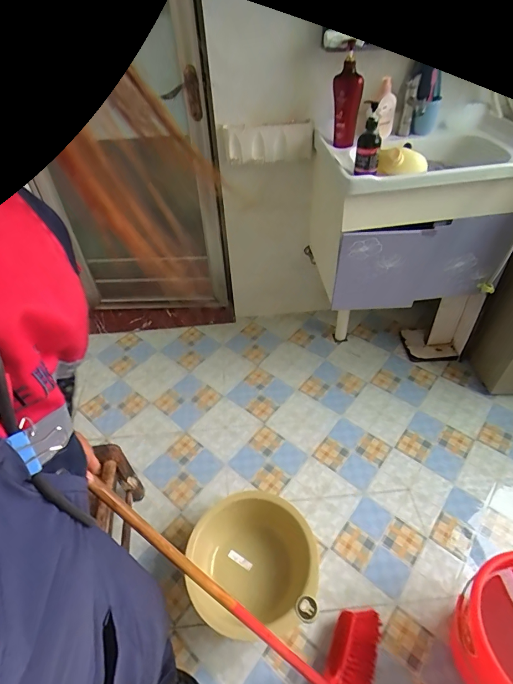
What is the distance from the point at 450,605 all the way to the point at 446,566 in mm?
98

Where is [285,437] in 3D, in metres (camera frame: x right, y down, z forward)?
(0.105, 0.351, 1.368)

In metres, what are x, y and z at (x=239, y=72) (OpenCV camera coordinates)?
(-0.059, -0.940, 1.296)

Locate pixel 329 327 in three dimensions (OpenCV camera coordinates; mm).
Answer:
(355, -71, 1800)

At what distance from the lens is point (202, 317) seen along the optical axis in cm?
189.7

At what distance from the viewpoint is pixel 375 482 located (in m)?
1.24

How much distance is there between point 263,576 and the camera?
1.05m

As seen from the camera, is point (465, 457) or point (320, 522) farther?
point (465, 457)

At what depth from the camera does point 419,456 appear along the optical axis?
1.31 metres

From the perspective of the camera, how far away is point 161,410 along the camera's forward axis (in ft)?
4.89

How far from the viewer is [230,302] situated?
73.70 inches

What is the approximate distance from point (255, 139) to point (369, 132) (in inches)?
17.79

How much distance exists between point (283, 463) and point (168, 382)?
612 millimetres

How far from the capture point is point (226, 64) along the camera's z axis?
1.33m

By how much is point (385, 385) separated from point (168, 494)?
3.072 ft

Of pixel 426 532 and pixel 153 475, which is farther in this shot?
pixel 153 475

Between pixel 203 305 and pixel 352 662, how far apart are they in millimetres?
1474

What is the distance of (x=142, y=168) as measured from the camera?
5.246 feet

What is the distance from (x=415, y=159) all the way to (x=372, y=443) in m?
0.94

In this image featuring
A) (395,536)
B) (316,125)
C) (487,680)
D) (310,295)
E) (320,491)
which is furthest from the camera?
(310,295)

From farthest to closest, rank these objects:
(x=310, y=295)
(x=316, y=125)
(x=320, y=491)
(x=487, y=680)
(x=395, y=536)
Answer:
(x=310, y=295), (x=316, y=125), (x=320, y=491), (x=395, y=536), (x=487, y=680)

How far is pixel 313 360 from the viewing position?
1.69 meters

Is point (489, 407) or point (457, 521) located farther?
point (489, 407)
